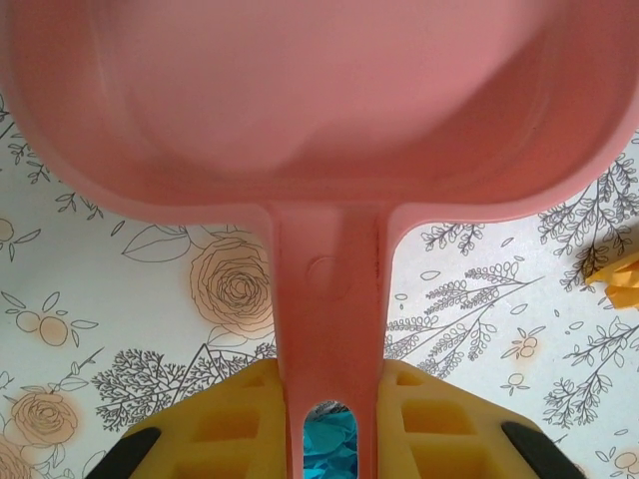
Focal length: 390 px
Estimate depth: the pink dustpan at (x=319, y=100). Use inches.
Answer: It's roughly 4.3in from the lens.
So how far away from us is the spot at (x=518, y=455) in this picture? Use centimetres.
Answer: Maybe 5.6cm.
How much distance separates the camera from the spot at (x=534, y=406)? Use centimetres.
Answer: The camera is 15.6cm from the spot at (x=534, y=406).
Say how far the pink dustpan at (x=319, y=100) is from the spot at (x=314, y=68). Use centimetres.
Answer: Around 0.9cm, point to point.
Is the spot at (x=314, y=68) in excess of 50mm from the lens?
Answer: yes
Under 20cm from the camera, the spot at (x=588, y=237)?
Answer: yes
